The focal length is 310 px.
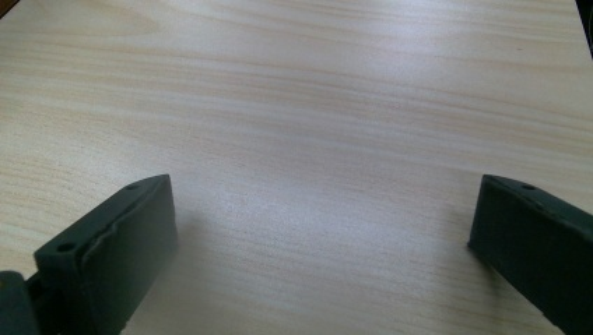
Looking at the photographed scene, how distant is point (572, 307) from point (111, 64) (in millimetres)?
167

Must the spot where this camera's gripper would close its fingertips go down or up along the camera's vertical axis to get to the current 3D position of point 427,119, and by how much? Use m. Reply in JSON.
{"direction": "up", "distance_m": 0.025}

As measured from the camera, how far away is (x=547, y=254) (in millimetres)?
61

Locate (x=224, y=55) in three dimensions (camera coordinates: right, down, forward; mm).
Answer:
(-31, -49, 132)

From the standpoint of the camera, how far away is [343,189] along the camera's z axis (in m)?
0.10

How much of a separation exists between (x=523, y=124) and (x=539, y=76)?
0.03 meters

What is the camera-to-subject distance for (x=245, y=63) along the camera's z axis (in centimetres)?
13.0

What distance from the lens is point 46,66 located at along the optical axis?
0.427 feet

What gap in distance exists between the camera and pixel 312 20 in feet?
0.46

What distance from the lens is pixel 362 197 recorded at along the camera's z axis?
0.10m

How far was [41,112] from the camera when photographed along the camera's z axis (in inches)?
4.71

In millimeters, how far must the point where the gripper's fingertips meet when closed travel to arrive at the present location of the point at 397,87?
52

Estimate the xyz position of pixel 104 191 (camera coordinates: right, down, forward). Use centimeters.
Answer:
(-6.7, 0.9, 10.5)

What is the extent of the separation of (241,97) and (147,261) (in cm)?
7.4

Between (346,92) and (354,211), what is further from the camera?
(346,92)

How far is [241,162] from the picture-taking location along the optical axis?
0.11m

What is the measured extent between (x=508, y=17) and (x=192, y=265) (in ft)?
0.57

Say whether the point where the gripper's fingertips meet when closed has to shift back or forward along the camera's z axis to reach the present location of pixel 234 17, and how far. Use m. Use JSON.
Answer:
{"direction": "forward", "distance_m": 0.030}

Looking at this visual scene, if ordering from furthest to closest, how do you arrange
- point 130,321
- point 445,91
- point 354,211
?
point 445,91 → point 354,211 → point 130,321

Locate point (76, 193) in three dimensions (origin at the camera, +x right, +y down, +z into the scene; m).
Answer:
(-0.076, 0.009, 0.105)

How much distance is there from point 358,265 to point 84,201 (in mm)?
94

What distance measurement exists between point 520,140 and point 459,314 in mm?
69

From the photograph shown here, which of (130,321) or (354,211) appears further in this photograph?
(354,211)

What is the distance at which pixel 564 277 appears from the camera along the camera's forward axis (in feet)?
0.19

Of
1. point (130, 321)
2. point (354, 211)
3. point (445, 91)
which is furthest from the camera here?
point (445, 91)

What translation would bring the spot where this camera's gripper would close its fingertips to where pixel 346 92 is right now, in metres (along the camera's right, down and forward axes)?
(0.011, -0.037, 0.010)

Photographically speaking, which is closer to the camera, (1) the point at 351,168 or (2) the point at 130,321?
(2) the point at 130,321
